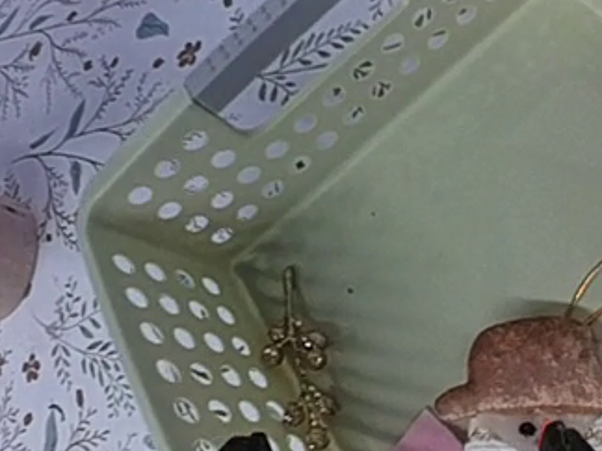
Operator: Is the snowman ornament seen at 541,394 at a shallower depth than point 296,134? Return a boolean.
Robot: true
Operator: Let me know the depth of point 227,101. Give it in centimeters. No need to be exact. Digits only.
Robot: 21
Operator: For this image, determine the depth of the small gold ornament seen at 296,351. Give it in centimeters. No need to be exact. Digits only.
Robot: 24
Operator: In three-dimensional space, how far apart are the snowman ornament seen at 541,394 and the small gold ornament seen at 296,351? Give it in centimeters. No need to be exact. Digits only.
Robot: 10
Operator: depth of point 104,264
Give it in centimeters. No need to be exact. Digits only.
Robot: 21
